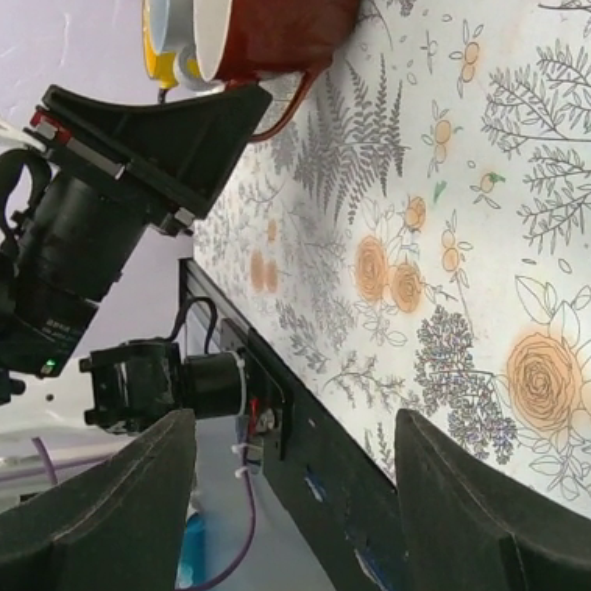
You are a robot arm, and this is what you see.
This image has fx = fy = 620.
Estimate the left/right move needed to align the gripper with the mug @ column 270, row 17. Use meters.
left: 0.016m
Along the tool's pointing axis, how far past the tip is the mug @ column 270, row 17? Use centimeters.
roughly 26.3cm
